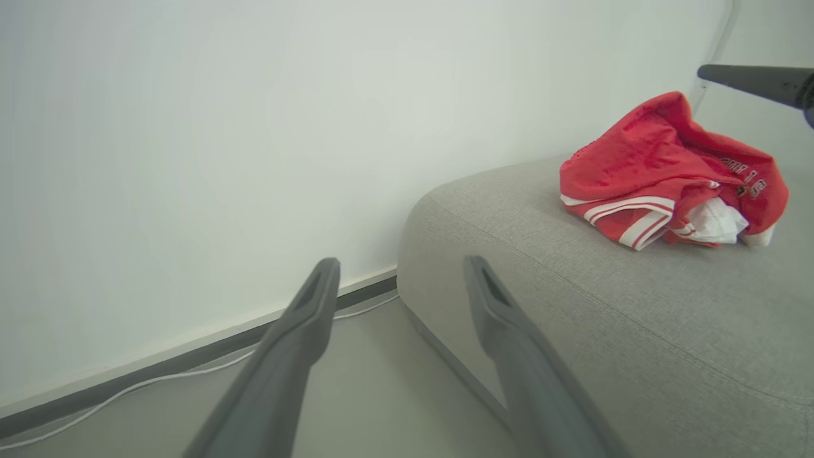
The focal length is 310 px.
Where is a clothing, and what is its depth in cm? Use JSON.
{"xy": [662, 165], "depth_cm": 34.3}
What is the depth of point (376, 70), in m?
0.54
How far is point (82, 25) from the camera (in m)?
0.32
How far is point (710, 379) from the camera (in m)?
0.25
